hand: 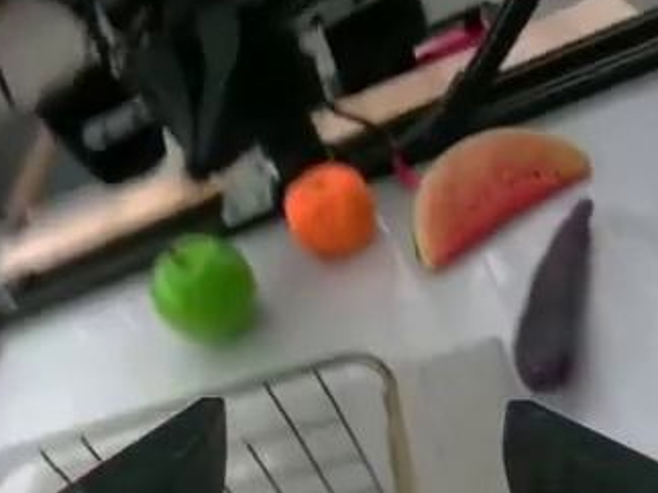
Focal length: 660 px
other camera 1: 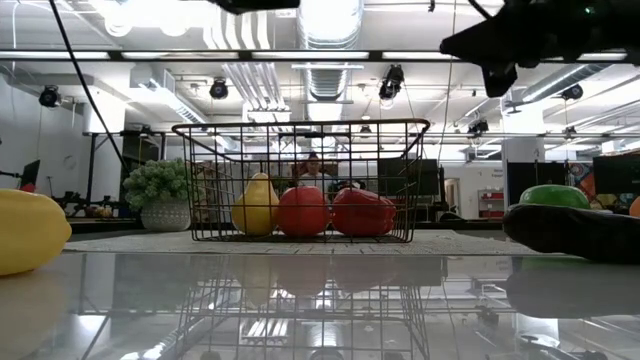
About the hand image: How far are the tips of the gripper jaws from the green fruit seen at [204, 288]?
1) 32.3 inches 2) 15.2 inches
2) 15.2 inches
